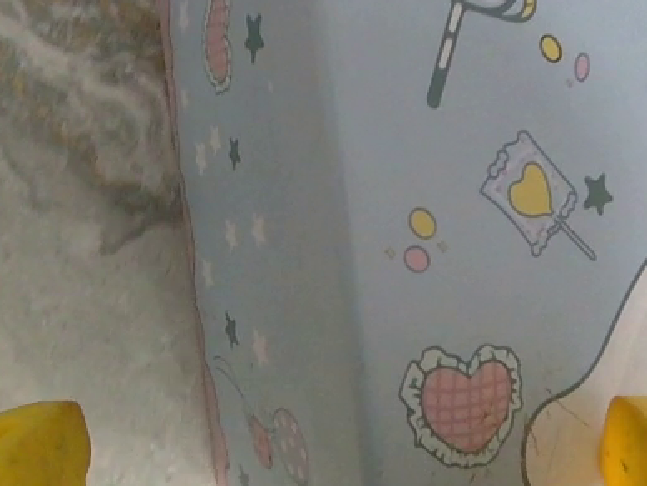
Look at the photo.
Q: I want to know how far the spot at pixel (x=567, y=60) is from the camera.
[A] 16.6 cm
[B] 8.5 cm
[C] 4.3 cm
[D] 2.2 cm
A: B
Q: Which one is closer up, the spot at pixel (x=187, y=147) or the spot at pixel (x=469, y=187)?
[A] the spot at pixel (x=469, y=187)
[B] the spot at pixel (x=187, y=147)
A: A
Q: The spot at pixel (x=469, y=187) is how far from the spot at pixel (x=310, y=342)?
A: 2.9 cm.
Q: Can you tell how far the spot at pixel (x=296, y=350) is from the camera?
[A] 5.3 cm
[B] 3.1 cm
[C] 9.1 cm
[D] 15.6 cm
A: C
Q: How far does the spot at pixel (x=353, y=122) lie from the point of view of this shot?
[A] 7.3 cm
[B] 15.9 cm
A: A
